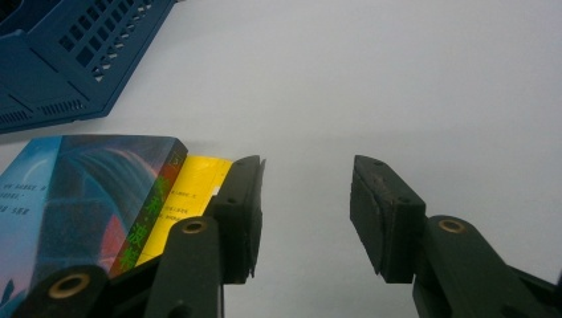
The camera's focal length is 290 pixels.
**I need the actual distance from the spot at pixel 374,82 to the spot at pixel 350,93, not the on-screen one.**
approximately 2.0 cm

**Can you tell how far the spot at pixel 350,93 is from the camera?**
approximately 21.9 cm

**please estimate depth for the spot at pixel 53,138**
approximately 23.5 cm

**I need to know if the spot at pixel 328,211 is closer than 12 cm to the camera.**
no

